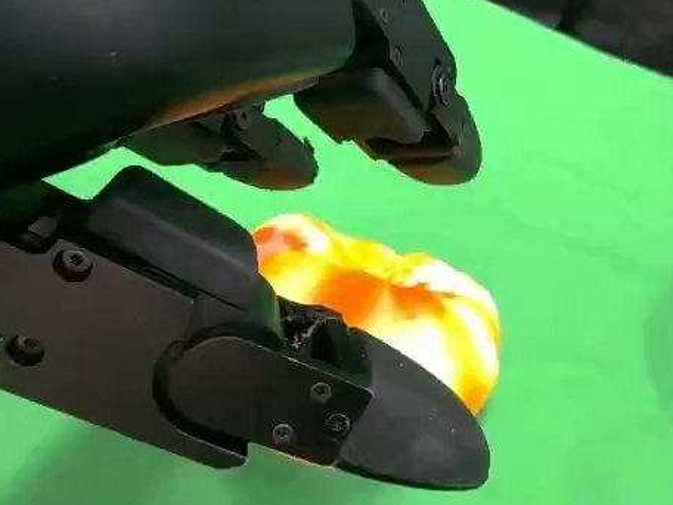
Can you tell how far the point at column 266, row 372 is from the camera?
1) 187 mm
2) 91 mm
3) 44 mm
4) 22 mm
2)
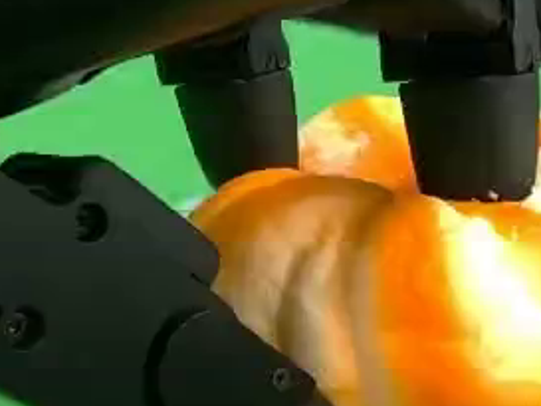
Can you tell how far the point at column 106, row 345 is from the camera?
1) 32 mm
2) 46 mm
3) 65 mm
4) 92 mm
4)
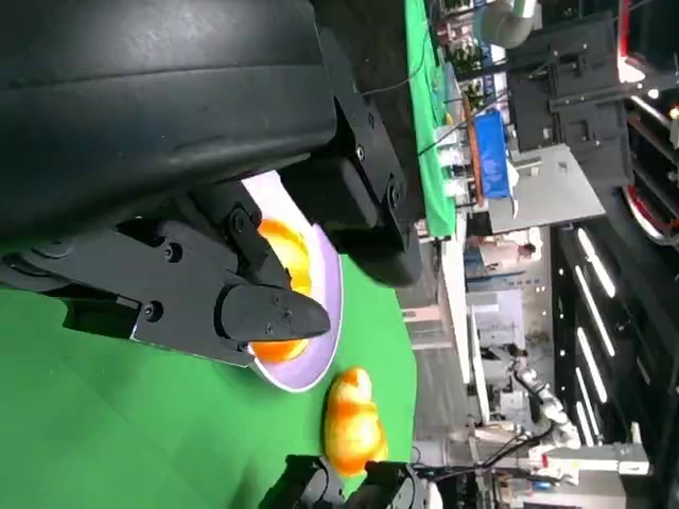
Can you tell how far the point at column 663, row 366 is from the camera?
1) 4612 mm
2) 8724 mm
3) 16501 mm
1)
